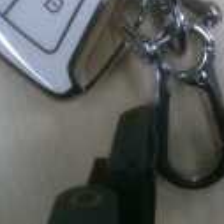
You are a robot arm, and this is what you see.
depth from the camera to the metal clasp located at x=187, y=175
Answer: About 117 mm
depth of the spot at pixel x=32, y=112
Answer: About 116 mm
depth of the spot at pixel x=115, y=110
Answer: About 114 mm
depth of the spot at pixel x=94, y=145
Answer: About 117 mm
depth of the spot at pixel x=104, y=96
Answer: About 113 mm
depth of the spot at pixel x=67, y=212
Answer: About 66 mm
